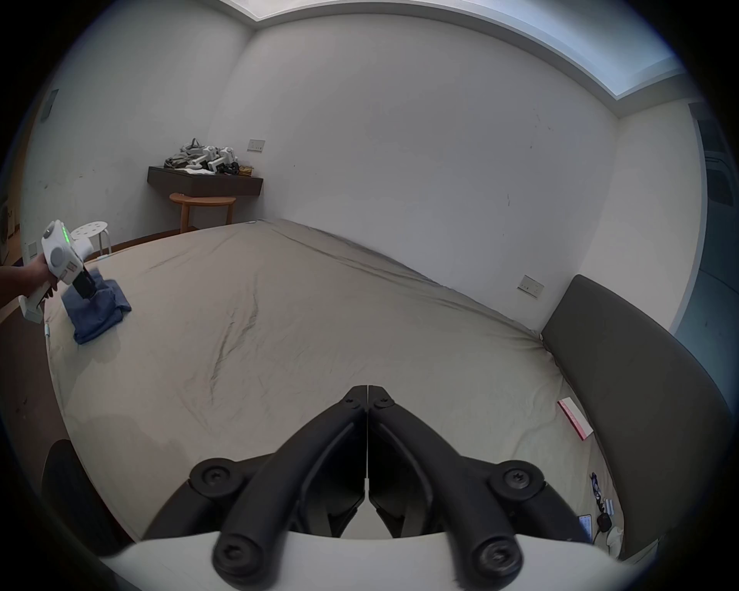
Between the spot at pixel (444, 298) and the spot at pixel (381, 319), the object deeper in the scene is the spot at pixel (444, 298).
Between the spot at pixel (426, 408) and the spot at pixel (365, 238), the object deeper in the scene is the spot at pixel (365, 238).
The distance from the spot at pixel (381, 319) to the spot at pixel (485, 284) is 0.87 m.
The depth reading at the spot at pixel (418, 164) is 1.10 m.
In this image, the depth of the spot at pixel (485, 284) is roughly 1.23 m.
